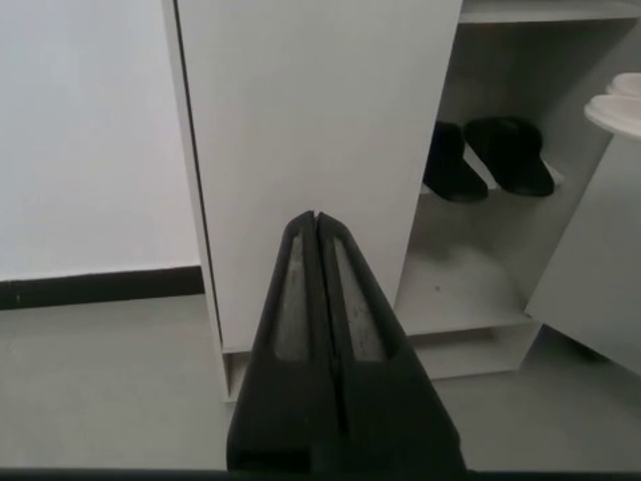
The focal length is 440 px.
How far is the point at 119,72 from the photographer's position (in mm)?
571

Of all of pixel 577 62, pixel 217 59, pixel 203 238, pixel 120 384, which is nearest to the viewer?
pixel 217 59

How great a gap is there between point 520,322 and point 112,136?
2.161 feet

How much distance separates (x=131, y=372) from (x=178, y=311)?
5.29 inches

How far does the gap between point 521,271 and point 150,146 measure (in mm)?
597

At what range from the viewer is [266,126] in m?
0.383

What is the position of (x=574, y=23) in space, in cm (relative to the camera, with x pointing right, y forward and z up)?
(30.6, 55.7, 26.3)

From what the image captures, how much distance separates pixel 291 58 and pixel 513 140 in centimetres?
39.5

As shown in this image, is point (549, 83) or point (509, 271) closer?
point (549, 83)

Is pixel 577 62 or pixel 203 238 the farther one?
pixel 577 62

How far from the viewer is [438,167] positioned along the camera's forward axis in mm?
564

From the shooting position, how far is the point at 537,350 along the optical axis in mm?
793

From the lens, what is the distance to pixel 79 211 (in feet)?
2.212

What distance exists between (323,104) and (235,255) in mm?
181

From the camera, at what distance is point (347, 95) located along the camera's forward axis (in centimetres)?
38.7

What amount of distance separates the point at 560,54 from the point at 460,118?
0.533 feet

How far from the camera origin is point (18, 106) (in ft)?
1.857

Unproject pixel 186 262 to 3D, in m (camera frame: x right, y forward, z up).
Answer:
(-0.246, 0.775, -0.040)

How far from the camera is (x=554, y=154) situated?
1.982 feet

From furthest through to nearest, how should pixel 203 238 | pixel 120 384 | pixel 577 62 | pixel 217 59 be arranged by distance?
pixel 120 384 > pixel 577 62 > pixel 203 238 > pixel 217 59

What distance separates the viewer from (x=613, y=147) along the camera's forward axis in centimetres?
49.6

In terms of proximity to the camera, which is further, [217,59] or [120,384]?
[120,384]

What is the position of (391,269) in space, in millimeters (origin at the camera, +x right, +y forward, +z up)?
(85, 536, -35)
